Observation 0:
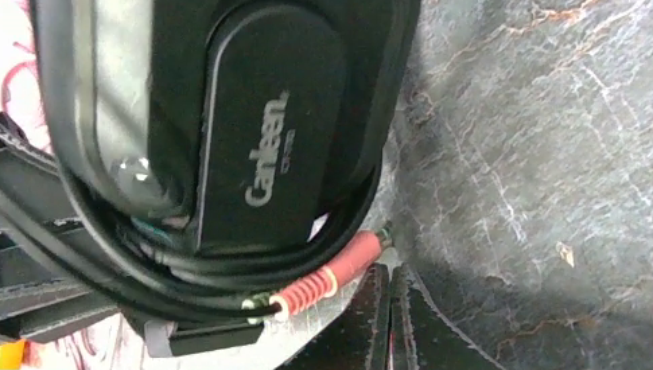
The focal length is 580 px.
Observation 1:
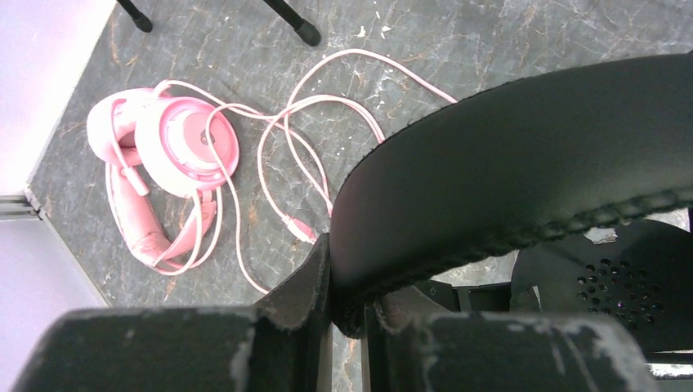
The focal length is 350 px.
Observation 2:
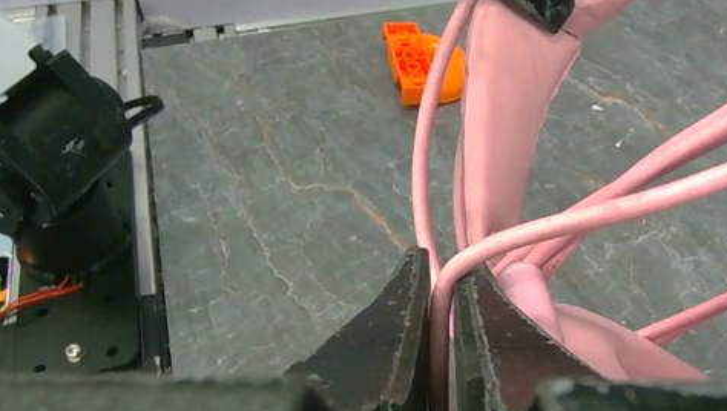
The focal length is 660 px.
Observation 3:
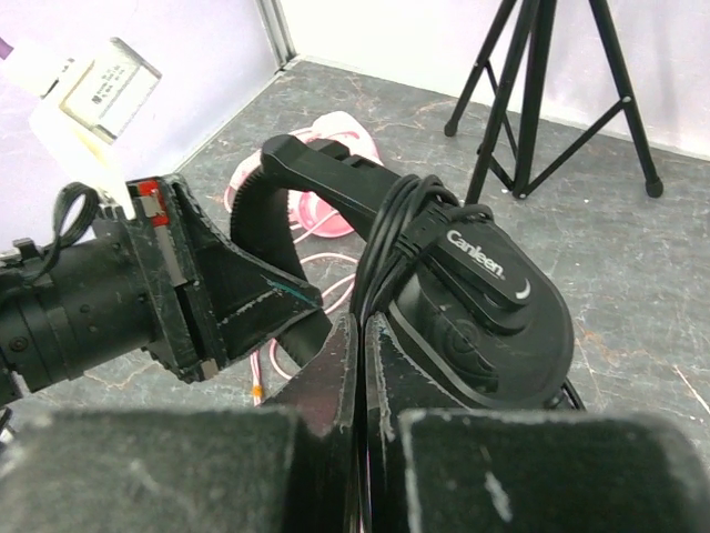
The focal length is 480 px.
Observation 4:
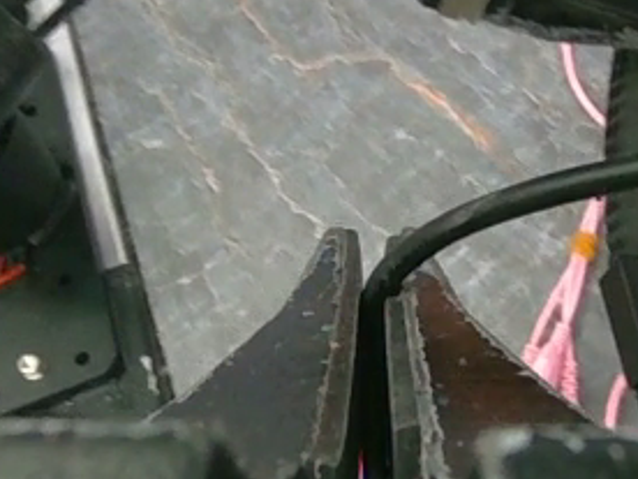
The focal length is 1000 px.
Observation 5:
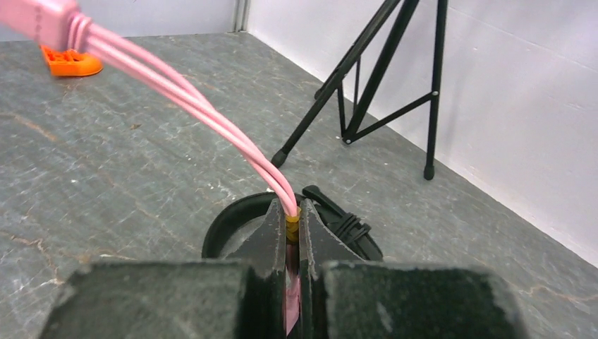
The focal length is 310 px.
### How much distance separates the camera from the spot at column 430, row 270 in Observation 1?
Around 0.069 metres

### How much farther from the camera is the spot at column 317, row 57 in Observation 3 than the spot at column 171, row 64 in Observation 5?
0.273 metres

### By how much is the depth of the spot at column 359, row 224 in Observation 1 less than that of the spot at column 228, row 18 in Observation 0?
0.026 metres

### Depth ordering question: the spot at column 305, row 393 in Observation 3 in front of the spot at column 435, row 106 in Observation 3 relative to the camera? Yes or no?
Yes

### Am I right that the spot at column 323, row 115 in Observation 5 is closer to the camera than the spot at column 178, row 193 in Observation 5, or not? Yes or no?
No

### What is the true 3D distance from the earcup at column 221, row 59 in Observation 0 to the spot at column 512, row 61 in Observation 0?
Around 0.066 metres

